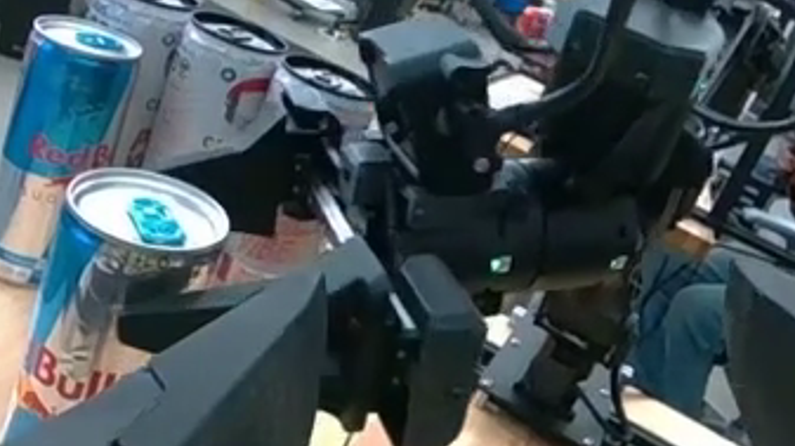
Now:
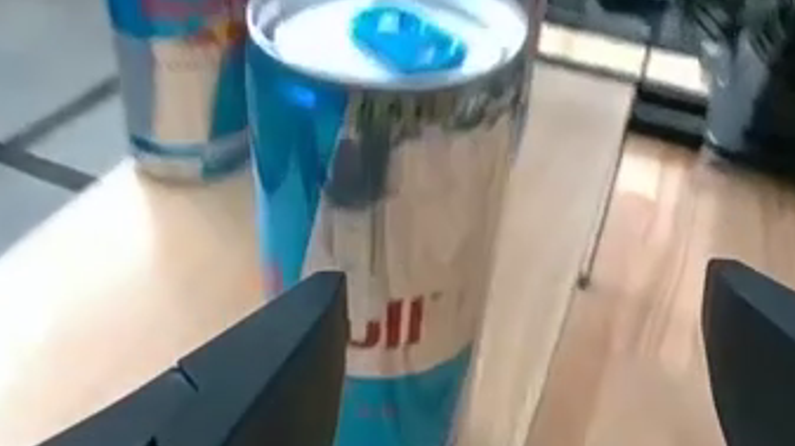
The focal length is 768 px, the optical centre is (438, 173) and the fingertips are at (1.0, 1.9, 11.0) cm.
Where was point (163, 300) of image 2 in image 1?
out of view
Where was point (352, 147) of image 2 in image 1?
[103, 278]
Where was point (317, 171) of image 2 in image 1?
[80, 283]
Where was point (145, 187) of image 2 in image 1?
out of view
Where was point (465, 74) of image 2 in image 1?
[175, 249]
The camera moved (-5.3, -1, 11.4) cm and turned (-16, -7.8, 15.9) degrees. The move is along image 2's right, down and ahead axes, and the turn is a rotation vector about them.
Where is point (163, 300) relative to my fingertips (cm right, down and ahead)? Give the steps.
In image 1: out of view, so can't triangulate
Estimated depth ≈ 26.3 cm
Right of the camera = (x - centre x) × depth / focal length = (163 - 438) × 26.3 / 768 = -9.4 cm
Down from the camera = (y - centre y) × depth / focal length = (300 - 173) × 26.3 / 768 = 4.3 cm
From the fingertips = (right, down, depth) - fingertips = (-9.4, 4.3, 26.3) - (1.0, 1.9, 11.0) = (-10.4, 2.4, 15.3) cm
Between the fingers? no
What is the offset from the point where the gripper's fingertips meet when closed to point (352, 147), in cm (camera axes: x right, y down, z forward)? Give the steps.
In image 1: (103, 278)
Lens distortion: small
With the camera's turn undone = (103, 278) rotated by (16, 7.8, -15.9) degrees = (234, 134)
Shift in x = 234 - 352 = -118 px
Pixels from centre = 234 - 438 = -204 px
Depth = (focal length × move right - pixels from centre × move ahead) / shift = (768 × (-5.3) - (-204) × 11.4) / (-118) = (-4070.4 - (-2325.6)) / (-118) = -1744.8 / (-118) = 14.8 cm
Right of the camera = (x - centre x) × depth / focal length = (352 - 438) × 14.8 / 768 = -1.7 cm
Down from the camera = (y - centre y) × depth / focal length = (147 - 173) × 14.8 / 768 = -0.5 cm
From the fingertips = (right, down, depth) - fingertips = (-1.7, -0.5, 14.8) - (1.0, 1.9, 11.0) = (-2.7, -2.4, 3.8) cm
Between the fingers? no
